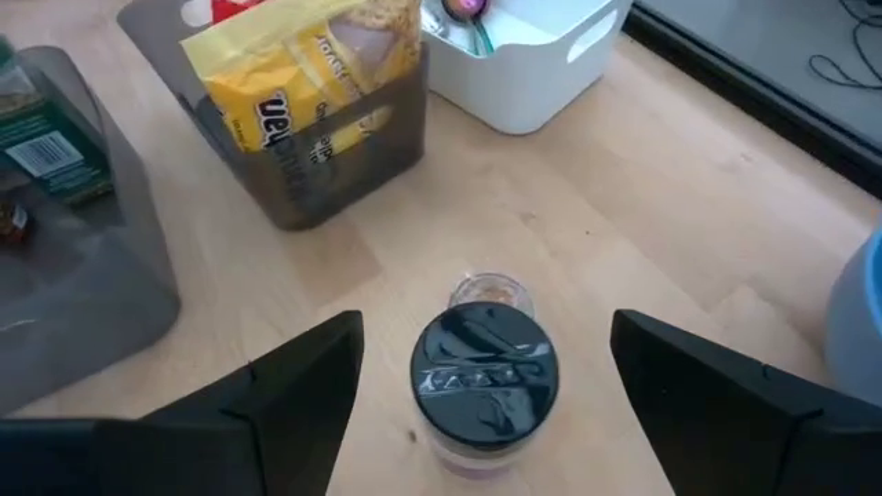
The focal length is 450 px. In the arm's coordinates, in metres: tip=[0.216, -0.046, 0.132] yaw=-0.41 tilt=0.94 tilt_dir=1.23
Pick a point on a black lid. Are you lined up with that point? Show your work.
Black lid: pixel (483, 375)
Going straight down, the gripper lands at: (486, 378)
Offset right in the image: about -0.001 m
Offset up in the image: about 0.001 m
Image right, in the arm's axes = (cos(yaw), sin(yaw)) = (cos(-0.41), sin(-0.41)) = (0.917, -0.399)
Image up, in the arm's axes = (-sin(yaw), cos(yaw)) = (0.399, 0.917)
Move = offset right * image right + offset up * image up = -0.001 * (0.917, -0.399) + 0.001 * (0.399, 0.917) = (-0.001, 0.001) m
Goal = tip + move = (0.216, -0.046) + (-0.001, 0.001) = (0.215, -0.045) m
Length of the move = sqrt((-0.001)^2 + 0.001^2) = 0.001 m
Lined up (within 0.02 m)? 0.001 < 0.02, so yes
